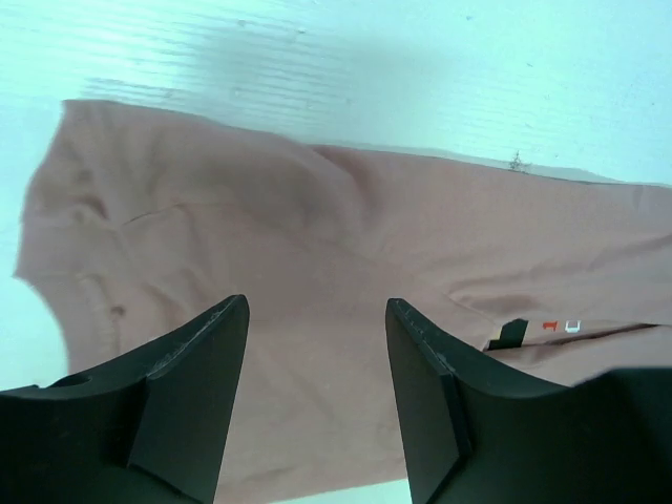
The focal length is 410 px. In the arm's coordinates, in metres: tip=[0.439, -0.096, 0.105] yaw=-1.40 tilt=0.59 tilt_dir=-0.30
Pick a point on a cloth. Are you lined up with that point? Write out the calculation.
Cloth: pixel (160, 214)
Where the gripper would land: (278, 239)
Gap right in the picture ≈ -0.058 m
Gap up in the picture ≈ 0.017 m
Picture right, in the arm's axes = (cos(yaw), sin(yaw)) = (cos(-1.40), sin(-1.40)) = (0.170, -0.985)
Picture up, in the arm's axes = (-sin(yaw), cos(yaw)) = (0.985, 0.170)
Move = gap right × picture right + gap up × picture up = -0.058 × (0.170, -0.985) + 0.017 × (0.985, 0.170) = (0.007, 0.060) m
Target = tip + move = (0.439, -0.096) + (0.007, 0.060) = (0.446, -0.036) m
Distance to move = √(0.007² + 0.060²) = 0.060 m
Lined up (within 0.02 m)? 0.060 ≥ 0.02, so no
